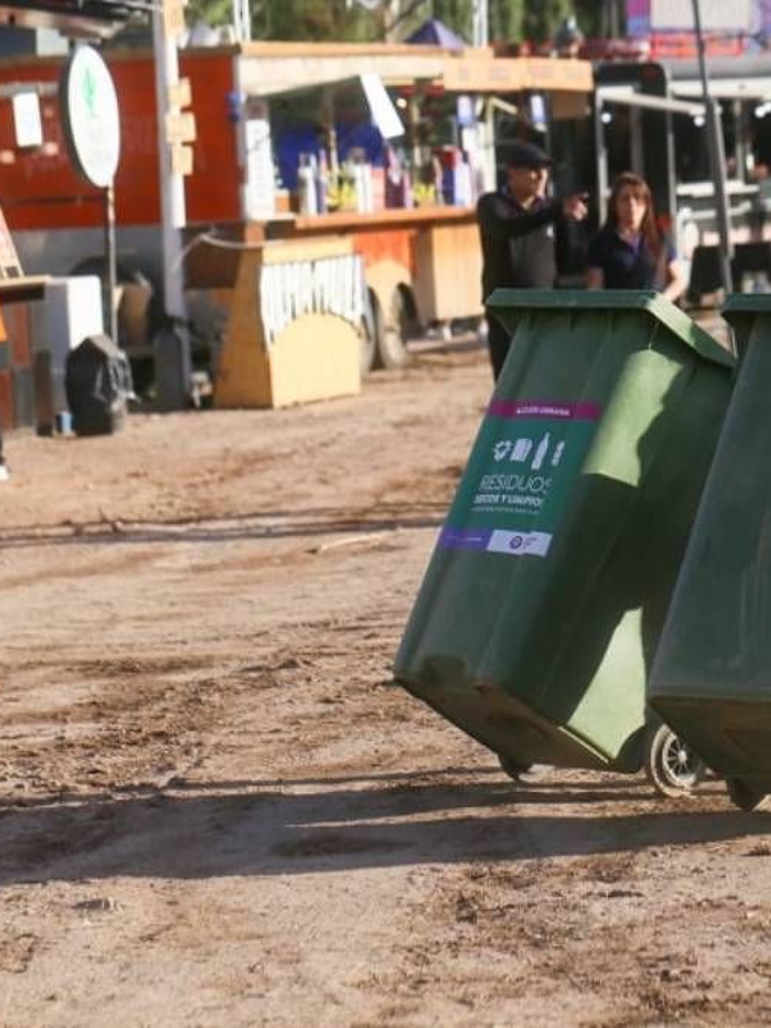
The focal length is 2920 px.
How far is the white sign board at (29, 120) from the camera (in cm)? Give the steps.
Edges: (25, 91), (30, 148)
True size ≈ 40.5 cm
Apparent size = sqrt((30 - 25)^2 + (148 - 91)^2) = 57 px
Depth = focal length * true size / apparent size = 2920 * 40.5 / 57 = 2074.7 cm
